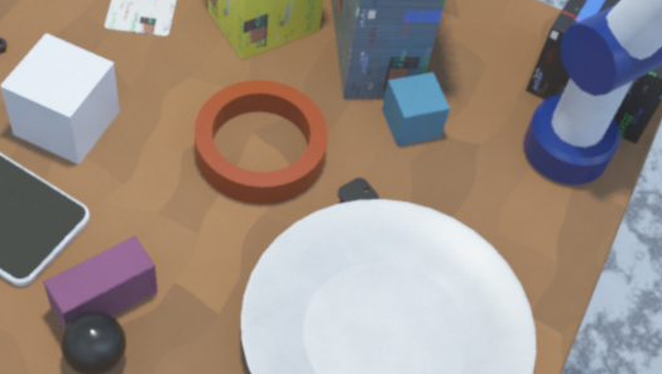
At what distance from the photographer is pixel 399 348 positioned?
70.2 centimetres

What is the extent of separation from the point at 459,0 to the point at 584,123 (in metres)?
0.205

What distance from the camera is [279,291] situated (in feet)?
2.319

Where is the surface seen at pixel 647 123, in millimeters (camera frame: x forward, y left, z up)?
(808, -254, 51)

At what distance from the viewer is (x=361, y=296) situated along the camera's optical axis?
722 millimetres

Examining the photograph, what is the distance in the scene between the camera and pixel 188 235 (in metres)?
0.740

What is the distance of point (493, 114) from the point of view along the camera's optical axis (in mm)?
835

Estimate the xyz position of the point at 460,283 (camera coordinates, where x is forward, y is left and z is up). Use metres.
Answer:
(0.731, -0.095, -0.071)

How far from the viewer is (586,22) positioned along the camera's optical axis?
69.4cm

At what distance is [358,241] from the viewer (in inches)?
29.12

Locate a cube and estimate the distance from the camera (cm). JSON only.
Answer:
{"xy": [61, 97], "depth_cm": 72.6}

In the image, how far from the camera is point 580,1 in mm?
805

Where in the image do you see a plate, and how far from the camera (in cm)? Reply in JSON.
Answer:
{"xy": [388, 334], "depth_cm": 70.7}
